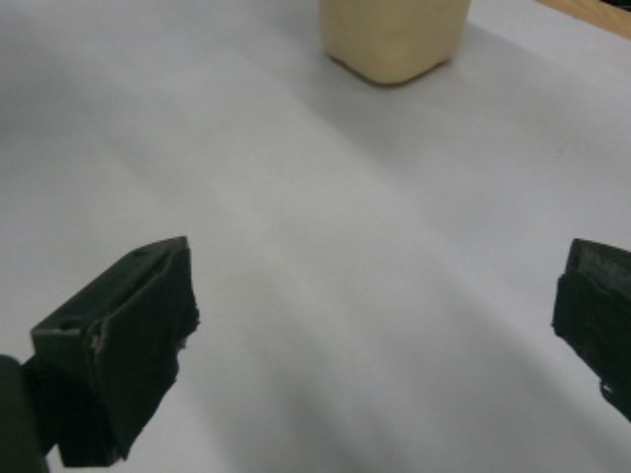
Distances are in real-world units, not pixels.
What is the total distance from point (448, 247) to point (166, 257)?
0.522 feet

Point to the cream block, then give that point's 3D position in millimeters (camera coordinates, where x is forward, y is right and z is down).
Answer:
[393, 34], at (260, 48, -124)

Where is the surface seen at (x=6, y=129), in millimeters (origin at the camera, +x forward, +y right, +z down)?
(274, -194, -68)

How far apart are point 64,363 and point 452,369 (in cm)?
14.9

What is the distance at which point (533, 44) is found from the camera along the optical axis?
32.8cm

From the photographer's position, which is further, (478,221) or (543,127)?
(543,127)

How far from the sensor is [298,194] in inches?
9.24

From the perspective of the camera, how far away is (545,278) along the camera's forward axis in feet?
0.650

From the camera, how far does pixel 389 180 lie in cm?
24.0

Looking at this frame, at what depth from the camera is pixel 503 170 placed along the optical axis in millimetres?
243

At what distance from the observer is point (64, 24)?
0.356m

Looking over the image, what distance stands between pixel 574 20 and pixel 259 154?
0.985 feet

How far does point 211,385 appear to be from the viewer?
0.565 feet

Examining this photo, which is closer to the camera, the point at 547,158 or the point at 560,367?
the point at 560,367

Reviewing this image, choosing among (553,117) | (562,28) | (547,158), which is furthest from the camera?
(562,28)

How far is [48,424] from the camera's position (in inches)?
2.56

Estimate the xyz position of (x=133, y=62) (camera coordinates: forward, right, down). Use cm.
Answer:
(31.9, -13.4, -12.9)

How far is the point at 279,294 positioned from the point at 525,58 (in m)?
0.267
